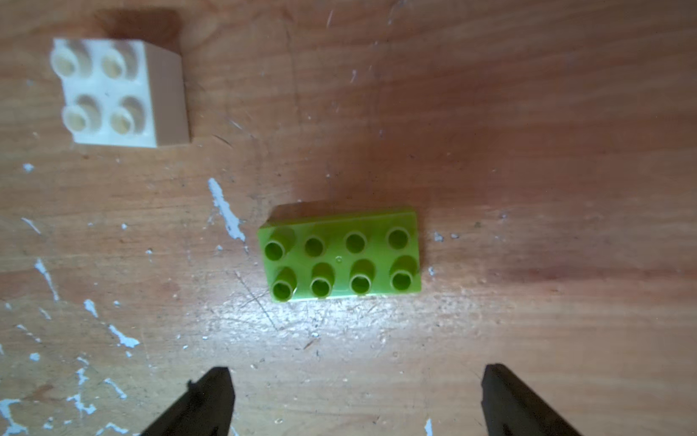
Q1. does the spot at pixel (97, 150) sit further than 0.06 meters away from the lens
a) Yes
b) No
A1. a

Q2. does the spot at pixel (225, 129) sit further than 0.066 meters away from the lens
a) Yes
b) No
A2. a

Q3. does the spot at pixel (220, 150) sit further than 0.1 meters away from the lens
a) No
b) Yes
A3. b

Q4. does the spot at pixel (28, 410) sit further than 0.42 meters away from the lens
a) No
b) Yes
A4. a

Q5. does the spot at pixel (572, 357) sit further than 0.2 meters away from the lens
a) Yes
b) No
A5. b

